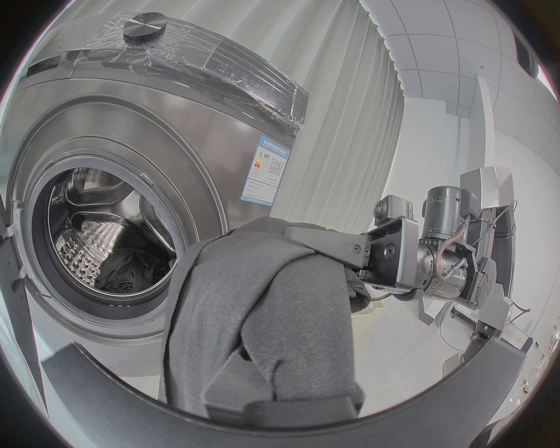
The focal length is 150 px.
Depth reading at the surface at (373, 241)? 11.5 cm
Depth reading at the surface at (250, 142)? 21.1 cm
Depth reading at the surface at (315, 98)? 70.5 cm
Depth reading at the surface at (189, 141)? 16.4 cm
